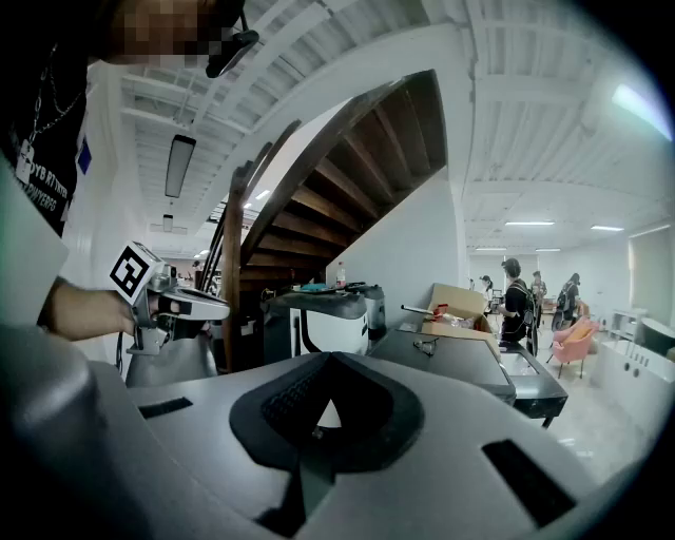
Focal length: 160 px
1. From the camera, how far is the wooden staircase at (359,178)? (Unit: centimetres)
134.3 centimetres
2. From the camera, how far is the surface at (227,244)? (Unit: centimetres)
136.2 centimetres
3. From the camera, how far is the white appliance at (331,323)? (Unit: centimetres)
84.0 centimetres
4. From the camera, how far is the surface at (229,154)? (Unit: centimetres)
137.8 centimetres
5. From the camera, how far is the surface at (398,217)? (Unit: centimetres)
186.8 centimetres
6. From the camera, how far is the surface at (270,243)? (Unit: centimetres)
146.6 centimetres
